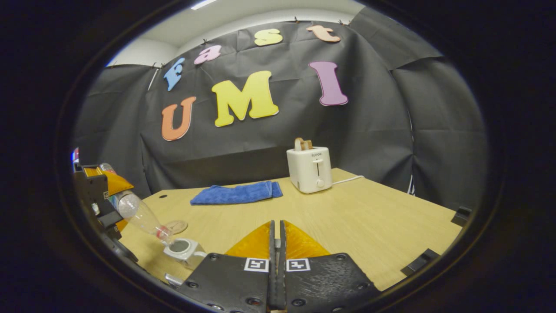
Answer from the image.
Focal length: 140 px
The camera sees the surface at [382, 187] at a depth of 16.1 inches.
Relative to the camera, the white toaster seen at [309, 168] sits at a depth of 18.8 inches.
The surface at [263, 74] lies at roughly 25.3 inches from the camera.
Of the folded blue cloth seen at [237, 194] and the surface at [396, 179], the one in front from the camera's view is the folded blue cloth seen at [237, 194].
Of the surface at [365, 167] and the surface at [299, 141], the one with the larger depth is the surface at [365, 167].
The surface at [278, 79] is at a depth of 25.1 inches.
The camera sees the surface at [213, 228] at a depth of 12.6 inches.
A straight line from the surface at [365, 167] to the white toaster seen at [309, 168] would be 17.3 inches long.
